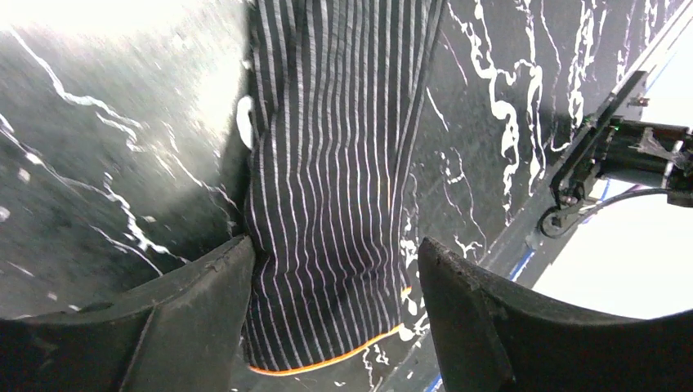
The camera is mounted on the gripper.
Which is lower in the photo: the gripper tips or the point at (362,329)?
the point at (362,329)
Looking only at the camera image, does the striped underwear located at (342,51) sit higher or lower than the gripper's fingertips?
higher
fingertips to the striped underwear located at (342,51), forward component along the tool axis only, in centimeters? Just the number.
5.7
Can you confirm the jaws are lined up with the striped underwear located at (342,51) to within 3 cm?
no
